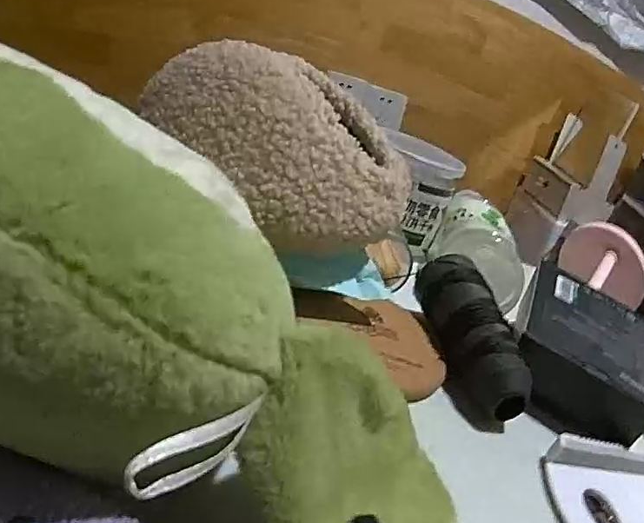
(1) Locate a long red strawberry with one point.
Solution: This image doesn't seem to have a long red strawberry in it.
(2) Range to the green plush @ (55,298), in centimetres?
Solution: It's 8.9 centimeters away.
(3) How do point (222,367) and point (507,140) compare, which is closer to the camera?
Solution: That would be point (222,367).
